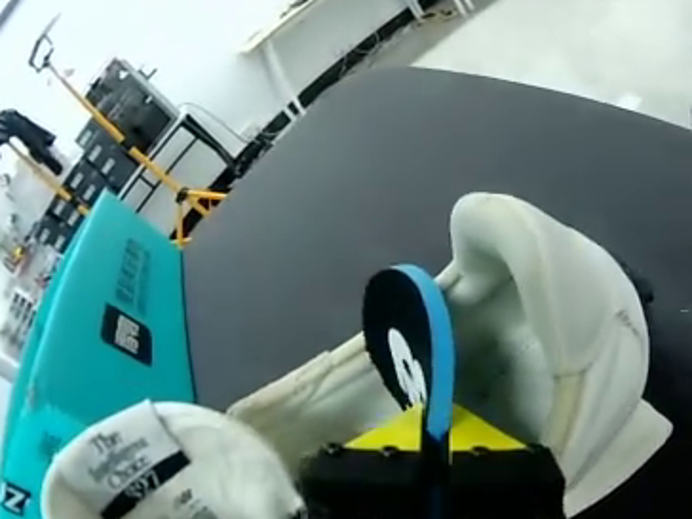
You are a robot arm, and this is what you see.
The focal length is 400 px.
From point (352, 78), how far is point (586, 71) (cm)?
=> Estimated: 140.5 cm.
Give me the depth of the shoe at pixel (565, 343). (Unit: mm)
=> I'd say 87 mm.
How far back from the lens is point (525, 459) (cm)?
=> Around 7.1 cm.
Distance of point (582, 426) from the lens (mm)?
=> 83 mm from the camera.
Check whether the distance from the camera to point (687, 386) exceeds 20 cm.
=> No
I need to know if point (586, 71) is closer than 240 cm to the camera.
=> Yes
